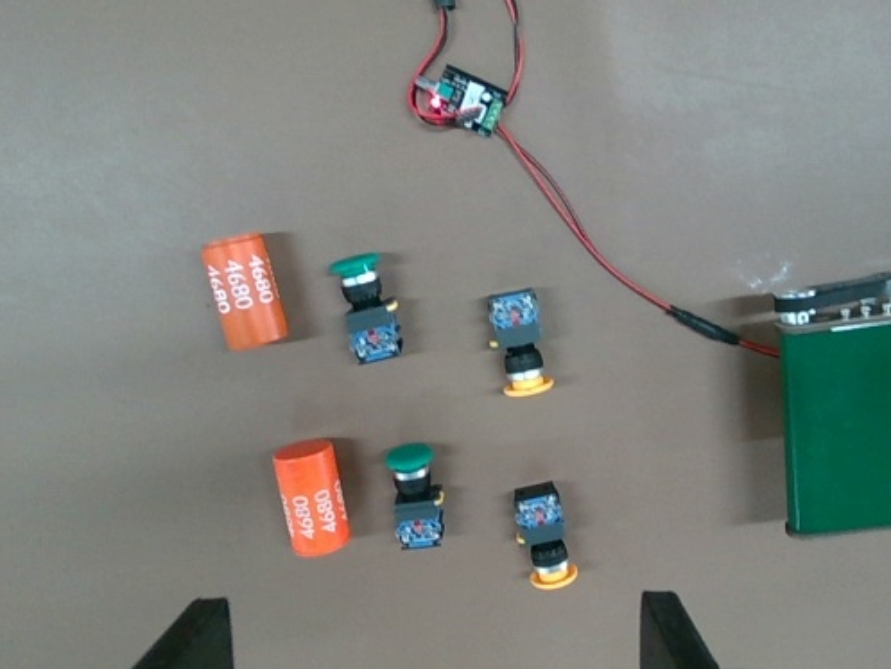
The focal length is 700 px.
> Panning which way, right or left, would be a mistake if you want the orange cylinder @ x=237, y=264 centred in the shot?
Right
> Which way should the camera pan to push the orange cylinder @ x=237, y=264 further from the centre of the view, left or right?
Right
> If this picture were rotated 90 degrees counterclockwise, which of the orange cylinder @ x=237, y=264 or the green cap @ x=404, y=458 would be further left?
The orange cylinder
